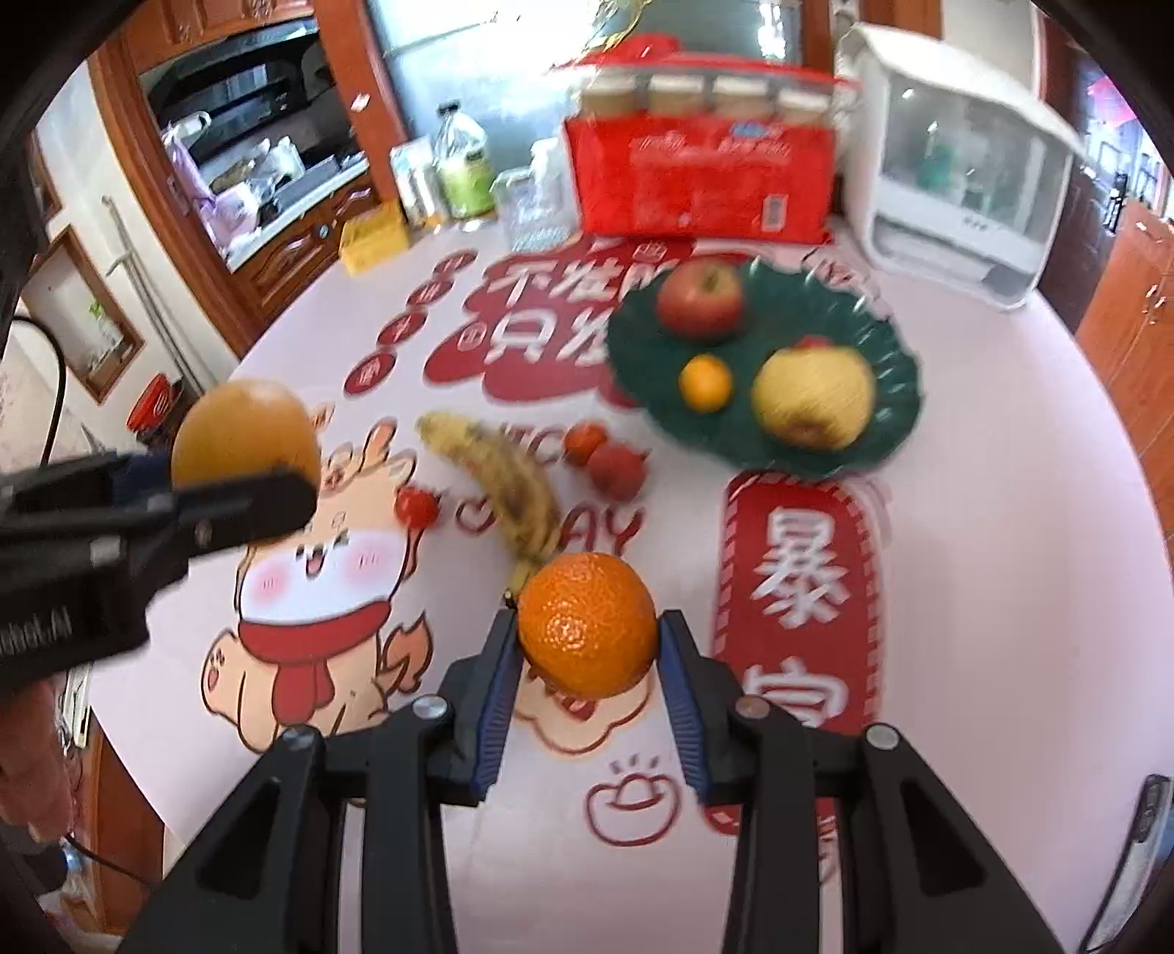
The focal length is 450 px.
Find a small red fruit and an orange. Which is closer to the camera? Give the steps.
Small red fruit: pixel (617, 472), depth: about 24.4 cm
Orange: pixel (585, 610), depth: about 9.8 cm
Comparison: 9.8 < 24.4
Closer to the camera: orange
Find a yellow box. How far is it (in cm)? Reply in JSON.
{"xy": [373, 236], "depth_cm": 50.2}
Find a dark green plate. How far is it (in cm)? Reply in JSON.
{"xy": [789, 306], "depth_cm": 32.9}
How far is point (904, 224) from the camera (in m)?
0.311
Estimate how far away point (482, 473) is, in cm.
25.5
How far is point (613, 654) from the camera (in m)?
0.096
